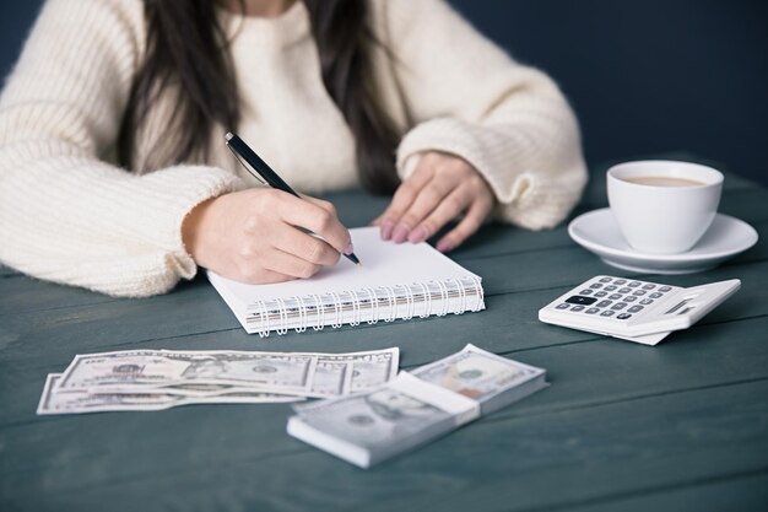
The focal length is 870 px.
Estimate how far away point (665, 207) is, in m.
0.993
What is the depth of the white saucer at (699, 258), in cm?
104.3
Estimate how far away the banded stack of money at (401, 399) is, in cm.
67.7
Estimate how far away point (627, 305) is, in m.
0.851
